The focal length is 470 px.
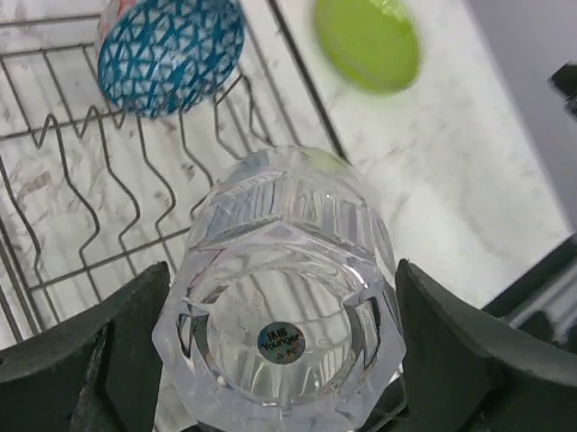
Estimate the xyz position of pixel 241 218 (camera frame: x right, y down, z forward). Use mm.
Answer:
(-13, 1, 128)

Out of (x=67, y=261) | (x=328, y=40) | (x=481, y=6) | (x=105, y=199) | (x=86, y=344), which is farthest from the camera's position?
(x=481, y=6)

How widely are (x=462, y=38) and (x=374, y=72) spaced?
21.1 cm

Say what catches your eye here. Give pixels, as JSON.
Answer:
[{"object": "clear glass", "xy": [278, 286]}]

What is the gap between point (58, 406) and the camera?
2.94 inches

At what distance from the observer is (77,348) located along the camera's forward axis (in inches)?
3.25

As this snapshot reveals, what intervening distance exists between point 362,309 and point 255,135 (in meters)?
0.36

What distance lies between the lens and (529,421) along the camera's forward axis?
6.6cm

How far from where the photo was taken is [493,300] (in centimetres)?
57.5

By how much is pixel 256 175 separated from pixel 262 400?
0.241ft

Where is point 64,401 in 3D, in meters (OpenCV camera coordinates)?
(-0.037, 0.030, 0.077)

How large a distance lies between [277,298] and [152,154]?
0.32m

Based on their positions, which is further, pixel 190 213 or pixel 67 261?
pixel 190 213

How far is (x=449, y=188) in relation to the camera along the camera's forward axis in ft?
1.90

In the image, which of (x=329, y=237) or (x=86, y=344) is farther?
(x=329, y=237)

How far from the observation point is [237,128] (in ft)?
1.49

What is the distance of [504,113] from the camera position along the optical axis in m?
0.67

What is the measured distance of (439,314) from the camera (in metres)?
0.10
